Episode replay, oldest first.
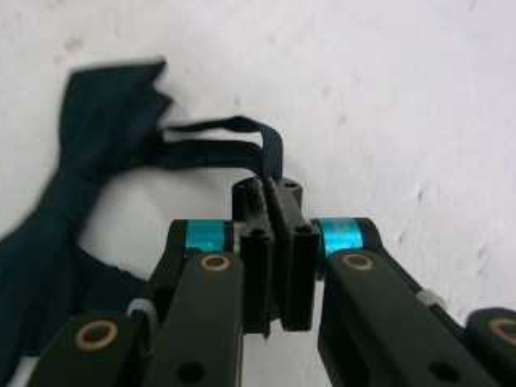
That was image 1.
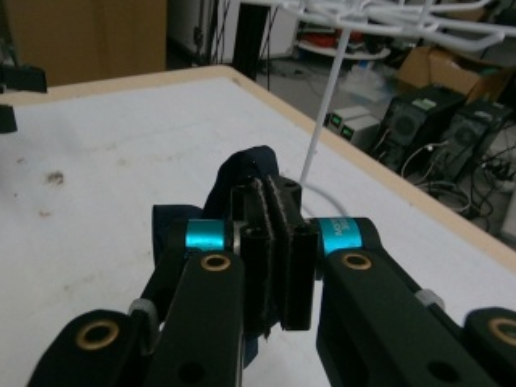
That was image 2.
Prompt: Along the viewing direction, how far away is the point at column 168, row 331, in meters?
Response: 0.05 metres

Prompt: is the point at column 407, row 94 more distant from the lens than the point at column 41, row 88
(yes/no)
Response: yes

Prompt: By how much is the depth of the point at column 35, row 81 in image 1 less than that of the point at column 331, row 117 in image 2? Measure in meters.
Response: 1.68 metres

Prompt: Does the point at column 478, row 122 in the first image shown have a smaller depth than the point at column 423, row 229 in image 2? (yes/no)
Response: yes

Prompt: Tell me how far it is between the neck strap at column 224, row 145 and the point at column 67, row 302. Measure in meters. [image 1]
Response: 0.07 metres

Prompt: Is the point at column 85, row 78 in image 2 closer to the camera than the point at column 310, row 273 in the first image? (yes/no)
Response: no

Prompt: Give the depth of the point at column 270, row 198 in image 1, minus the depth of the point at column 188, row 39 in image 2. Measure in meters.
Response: -2.20 metres

